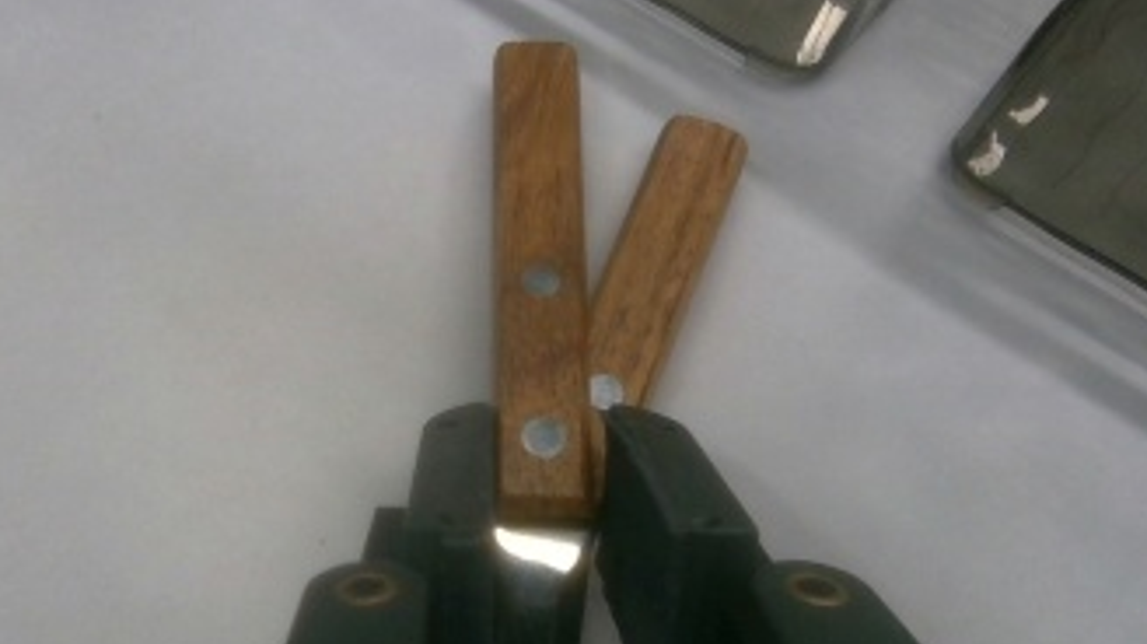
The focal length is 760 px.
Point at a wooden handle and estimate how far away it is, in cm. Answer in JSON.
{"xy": [536, 82], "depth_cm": 11.7}
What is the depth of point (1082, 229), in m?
0.135
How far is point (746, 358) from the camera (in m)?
0.131
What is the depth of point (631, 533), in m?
0.079
